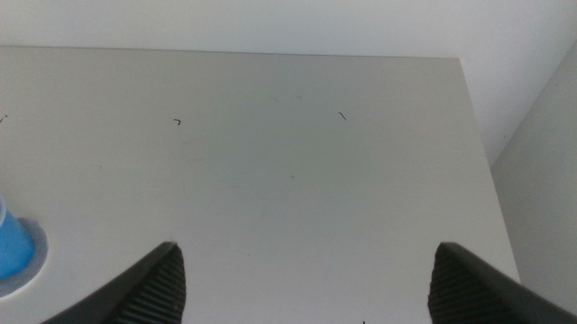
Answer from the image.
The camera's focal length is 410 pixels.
1. If you measured from the camera, would the mat at [37, 256] or the spot at pixel [426, 69] be closer?
The mat at [37, 256].
2. Is the cup at [9, 247] more than 20 cm from where the picture was taken? Return a boolean.
True
3. depth from camera for the spot at pixel [13, 35]
Measure in centimeters.
Approximately 59.7 cm.
4. What distance is the spot at pixel [230, 257] from the camera at in centimeters?
Approximately 42.1 cm.
5. Quick one: depth of the spot at pixel [84, 21] in centimeters?
Approximately 57.5 cm.
6. Distance from camera to the spot at pixel [233, 55]: does it exceed 80 cm? Return a boolean.
False
